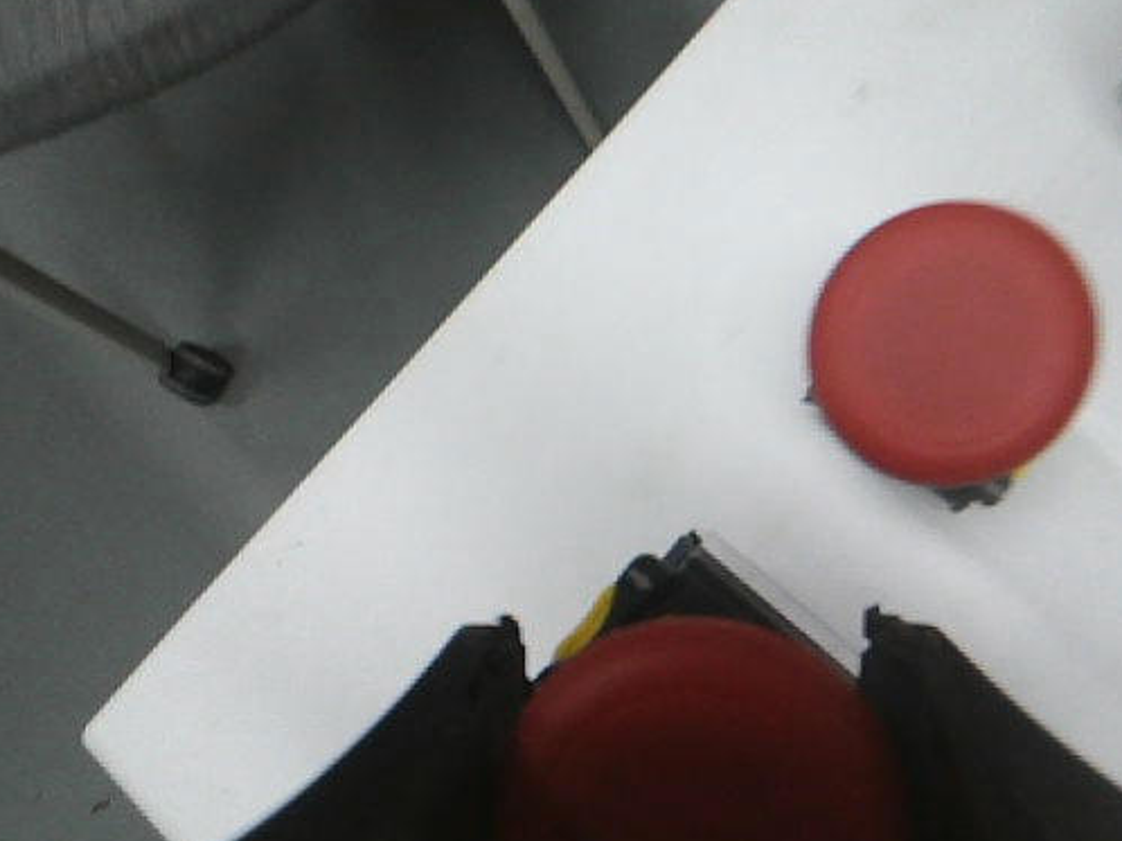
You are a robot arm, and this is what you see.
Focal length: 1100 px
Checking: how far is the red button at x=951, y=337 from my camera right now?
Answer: 14.8 centimeters
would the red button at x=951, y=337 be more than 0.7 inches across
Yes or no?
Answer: Yes
